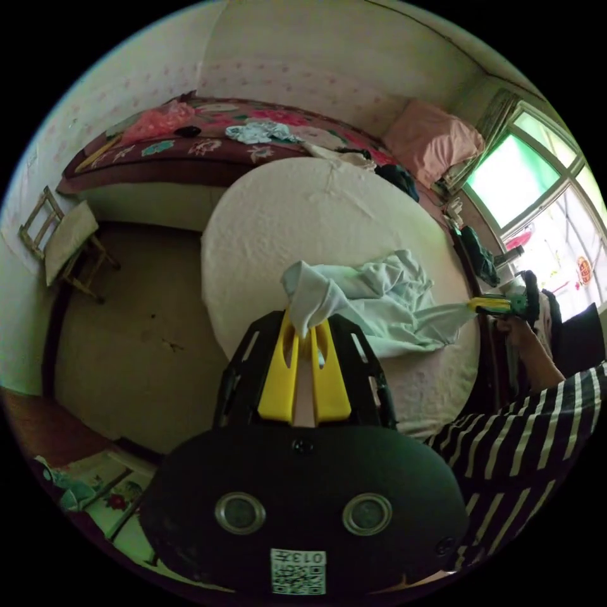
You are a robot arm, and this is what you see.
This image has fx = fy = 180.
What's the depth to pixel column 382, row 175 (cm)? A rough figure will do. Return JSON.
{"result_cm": 66}

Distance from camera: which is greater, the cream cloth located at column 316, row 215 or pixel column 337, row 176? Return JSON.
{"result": "pixel column 337, row 176"}

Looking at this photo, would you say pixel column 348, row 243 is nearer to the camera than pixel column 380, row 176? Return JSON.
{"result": true}

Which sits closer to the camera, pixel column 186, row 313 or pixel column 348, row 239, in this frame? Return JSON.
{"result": "pixel column 348, row 239"}

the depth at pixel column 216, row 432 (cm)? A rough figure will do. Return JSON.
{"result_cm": 5}

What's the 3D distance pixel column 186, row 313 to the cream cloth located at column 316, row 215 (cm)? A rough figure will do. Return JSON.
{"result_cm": 83}

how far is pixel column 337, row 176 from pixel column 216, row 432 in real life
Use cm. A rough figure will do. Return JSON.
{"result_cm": 65}

